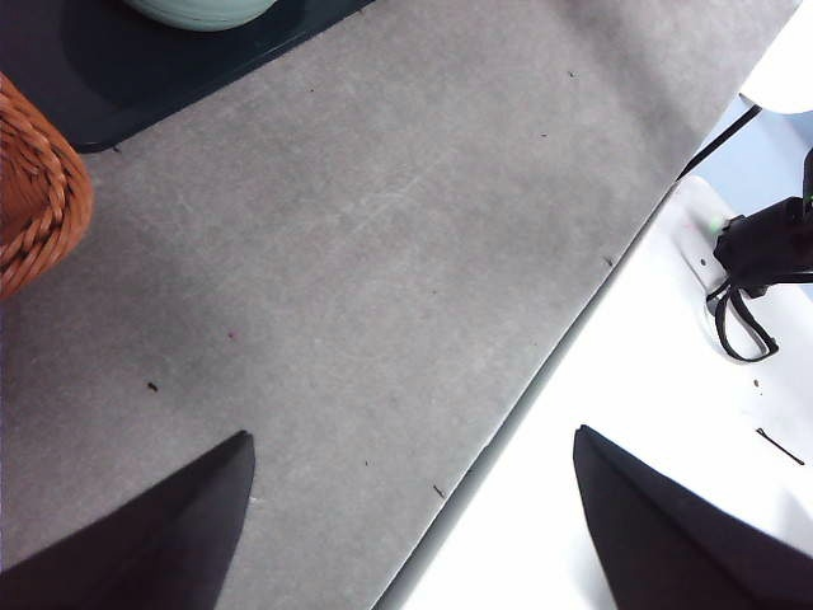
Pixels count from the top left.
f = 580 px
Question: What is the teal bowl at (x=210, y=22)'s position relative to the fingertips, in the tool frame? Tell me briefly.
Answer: 11.0 cm left, 10.4 cm up and 23.5 cm forward.

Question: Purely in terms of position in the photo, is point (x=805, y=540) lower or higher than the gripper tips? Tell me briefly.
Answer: In the photo, point (x=805, y=540) appears lower than the gripper tips.

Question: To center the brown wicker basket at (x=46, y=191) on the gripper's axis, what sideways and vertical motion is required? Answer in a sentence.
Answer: Go 14.1 cm left and 3.5 cm up.

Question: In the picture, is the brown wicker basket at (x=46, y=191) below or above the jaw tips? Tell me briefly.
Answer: In the picture, the brown wicker basket at (x=46, y=191) is above the jaw tips.

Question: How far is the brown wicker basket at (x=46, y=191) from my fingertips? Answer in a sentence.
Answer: Distance is 18.6 cm.

